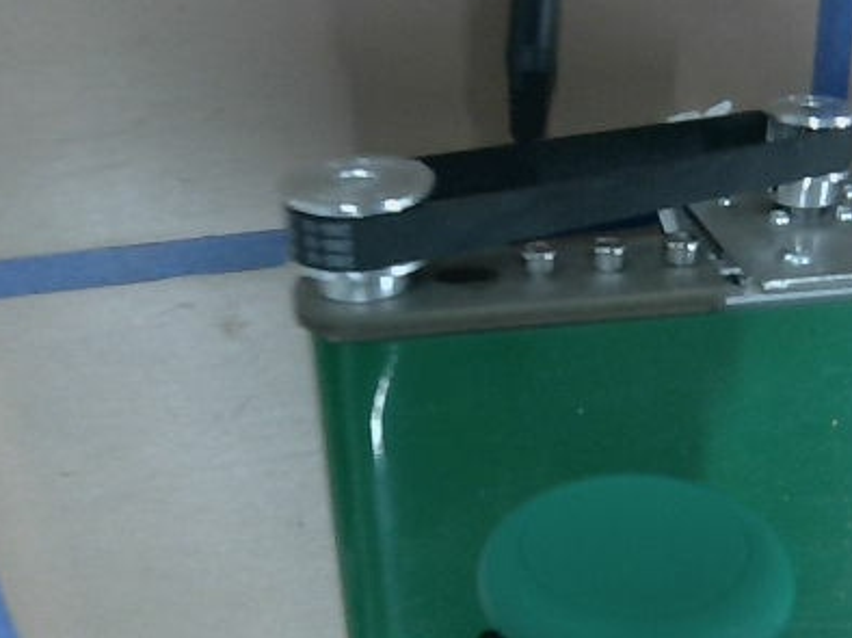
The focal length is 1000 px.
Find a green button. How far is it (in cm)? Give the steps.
Location: (639, 582)
Endpoints: (478, 586), (792, 586)
Apparent size = 792 − 478 = 314 px
Physical size ≈ 4.3 cm
Depth = focal length × physical size ÷ apparent size = 1000 × 4.3 ÷ 314 = 13.7 cm
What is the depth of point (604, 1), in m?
0.237
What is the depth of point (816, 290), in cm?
20.0
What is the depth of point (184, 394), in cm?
26.5
